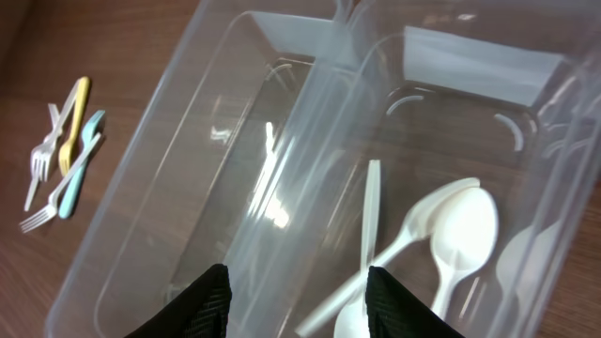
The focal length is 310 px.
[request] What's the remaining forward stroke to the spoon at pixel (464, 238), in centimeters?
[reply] About 9.4 centimeters.
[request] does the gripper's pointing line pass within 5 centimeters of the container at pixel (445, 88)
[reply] no
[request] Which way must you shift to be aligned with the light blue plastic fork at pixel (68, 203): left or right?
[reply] Confirmed: left.
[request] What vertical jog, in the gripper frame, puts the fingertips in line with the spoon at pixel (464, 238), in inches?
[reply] The up/down offset of the spoon at pixel (464, 238) from the tool axis, in the gripper's frame, is 2.2 inches down.
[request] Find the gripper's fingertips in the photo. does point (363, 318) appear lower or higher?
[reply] Point (363, 318) is lower in the photo.
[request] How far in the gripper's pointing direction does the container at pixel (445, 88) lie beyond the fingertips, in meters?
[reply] The container at pixel (445, 88): 0.167 meters.
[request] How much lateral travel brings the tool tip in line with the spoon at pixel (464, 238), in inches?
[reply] Looks like 4.4 inches to the right.
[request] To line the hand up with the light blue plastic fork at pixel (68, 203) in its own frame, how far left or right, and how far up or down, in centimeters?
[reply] The gripper should go 31.2 centimeters to the left and 14.2 centimeters down.
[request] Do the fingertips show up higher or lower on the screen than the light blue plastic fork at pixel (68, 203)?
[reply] The fingertips are lower in the image.
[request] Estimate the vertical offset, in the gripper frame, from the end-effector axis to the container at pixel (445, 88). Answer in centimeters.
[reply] For the arm to point straight at the container at pixel (445, 88), its up/down shift in the gripper's frame is 3.0 centimeters up.
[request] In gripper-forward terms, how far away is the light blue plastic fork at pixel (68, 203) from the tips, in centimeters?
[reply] About 27.7 centimeters, forward only.
